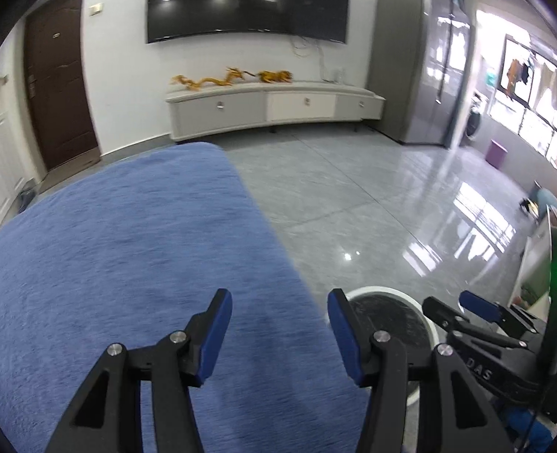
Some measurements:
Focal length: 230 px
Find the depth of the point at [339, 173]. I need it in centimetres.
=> 123.7 cm.
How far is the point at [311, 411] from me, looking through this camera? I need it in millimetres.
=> 104 mm.
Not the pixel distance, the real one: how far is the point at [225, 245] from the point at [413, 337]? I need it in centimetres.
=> 41.6 cm.
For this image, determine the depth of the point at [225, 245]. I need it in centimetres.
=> 19.9 cm.
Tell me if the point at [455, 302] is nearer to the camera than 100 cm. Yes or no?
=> Yes.
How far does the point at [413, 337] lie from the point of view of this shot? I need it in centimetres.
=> 35.9 cm.
